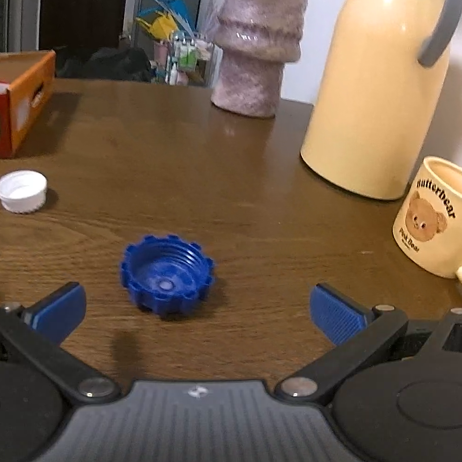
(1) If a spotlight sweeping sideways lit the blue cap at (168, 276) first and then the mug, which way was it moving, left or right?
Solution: right
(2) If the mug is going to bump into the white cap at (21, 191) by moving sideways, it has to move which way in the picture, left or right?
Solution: left
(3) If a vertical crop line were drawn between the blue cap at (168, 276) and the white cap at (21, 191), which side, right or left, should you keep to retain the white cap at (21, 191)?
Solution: left
